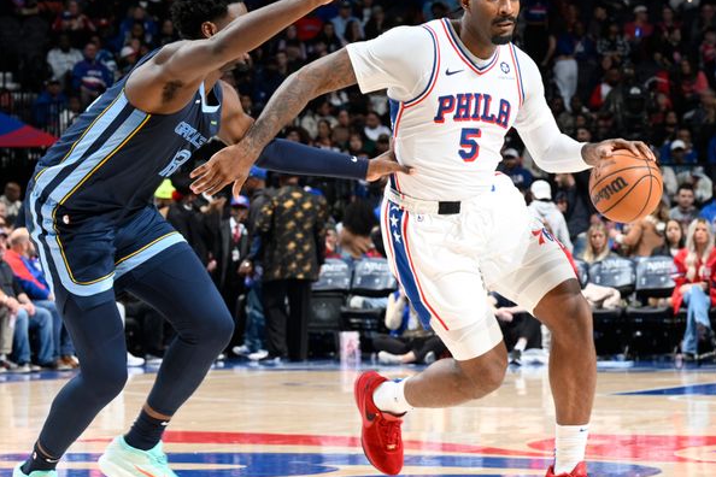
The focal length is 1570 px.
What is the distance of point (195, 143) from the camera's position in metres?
5.91

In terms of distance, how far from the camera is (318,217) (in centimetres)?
1611

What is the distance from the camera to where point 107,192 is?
5.83 m

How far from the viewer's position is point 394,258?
6371mm

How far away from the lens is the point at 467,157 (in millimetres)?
6152

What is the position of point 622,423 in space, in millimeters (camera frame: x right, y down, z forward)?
(1581, 1106, 9442)

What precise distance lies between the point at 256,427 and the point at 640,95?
1201 cm

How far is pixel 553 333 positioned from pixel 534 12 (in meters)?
17.2

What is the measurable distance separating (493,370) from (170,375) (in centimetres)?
126

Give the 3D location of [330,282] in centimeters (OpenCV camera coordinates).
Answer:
(-30, 48, 1720)

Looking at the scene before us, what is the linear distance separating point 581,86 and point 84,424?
17.0 m

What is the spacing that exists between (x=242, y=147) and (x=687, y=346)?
10531 mm

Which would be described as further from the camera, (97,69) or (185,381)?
(97,69)

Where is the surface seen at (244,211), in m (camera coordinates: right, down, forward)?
(-1.26, -0.30, 17.42)

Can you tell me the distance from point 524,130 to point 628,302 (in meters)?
9.81

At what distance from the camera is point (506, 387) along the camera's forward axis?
12.4m

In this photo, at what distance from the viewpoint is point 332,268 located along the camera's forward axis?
17.4m

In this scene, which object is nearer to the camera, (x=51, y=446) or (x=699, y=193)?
(x=51, y=446)

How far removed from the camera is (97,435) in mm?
9044

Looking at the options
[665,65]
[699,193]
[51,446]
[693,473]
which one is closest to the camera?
[51,446]

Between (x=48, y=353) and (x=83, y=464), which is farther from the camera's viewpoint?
(x=48, y=353)

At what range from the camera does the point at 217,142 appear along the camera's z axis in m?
20.1

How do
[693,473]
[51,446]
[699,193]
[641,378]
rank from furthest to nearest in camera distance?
[699,193], [641,378], [693,473], [51,446]
